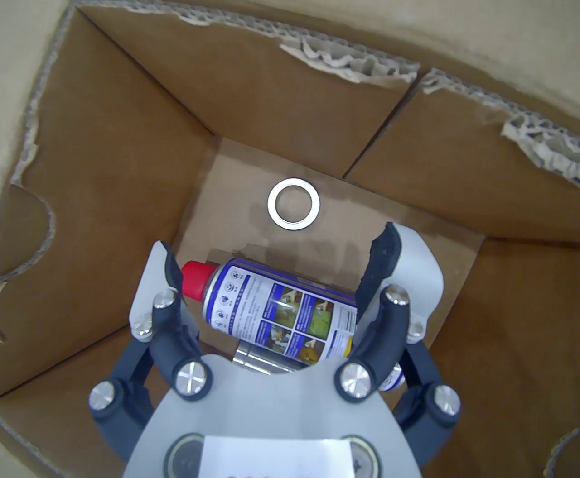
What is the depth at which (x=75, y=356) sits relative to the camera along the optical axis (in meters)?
0.154

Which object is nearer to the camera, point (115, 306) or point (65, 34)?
point (65, 34)

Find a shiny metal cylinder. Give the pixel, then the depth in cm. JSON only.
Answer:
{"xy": [255, 362], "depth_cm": 18.4}

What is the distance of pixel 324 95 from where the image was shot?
9.1cm

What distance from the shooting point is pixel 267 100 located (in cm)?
11.5

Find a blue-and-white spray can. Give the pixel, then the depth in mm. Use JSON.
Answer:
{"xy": [280, 312], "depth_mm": 160}

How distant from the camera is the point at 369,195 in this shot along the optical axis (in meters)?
0.212

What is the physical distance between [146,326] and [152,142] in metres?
0.134

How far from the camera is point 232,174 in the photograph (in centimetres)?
22.9

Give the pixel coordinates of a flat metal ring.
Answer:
(294, 204)

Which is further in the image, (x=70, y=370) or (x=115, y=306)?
(x=115, y=306)

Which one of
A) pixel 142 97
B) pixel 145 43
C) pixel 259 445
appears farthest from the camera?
pixel 142 97

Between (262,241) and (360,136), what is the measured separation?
14.2 cm

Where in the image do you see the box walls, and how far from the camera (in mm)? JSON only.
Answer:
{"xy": [113, 150], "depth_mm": 130}

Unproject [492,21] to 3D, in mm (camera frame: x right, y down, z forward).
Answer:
(59, -58, 50)

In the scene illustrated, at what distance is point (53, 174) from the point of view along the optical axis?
4.05 inches

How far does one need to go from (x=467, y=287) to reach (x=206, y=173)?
0.286 m

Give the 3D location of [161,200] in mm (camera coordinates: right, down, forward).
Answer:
(-108, -26, 192)

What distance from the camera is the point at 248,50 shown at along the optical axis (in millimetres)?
81

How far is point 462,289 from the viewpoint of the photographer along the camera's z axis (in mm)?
199

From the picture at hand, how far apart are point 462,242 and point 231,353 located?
0.267m
